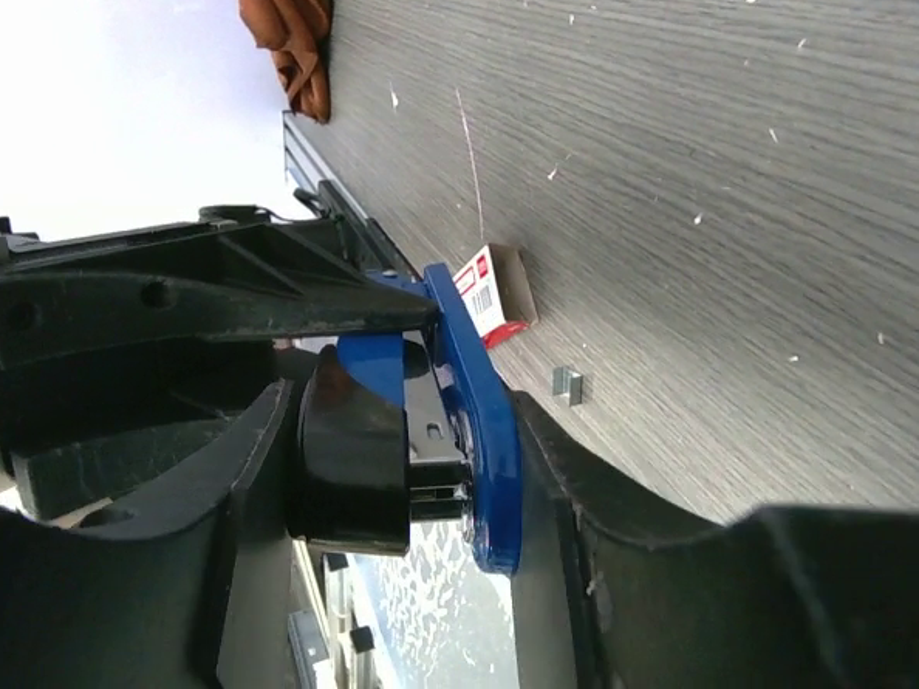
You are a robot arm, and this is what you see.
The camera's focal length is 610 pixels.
### Is the red-and-white cardboard box near (494, 287) still farther away than 73 mm along the line the tool tip is pointing?
A) No B) Yes
B

### Must the end effector translate rightward to align with the red-and-white cardboard box near (494, 287)?
A) Yes B) No
A

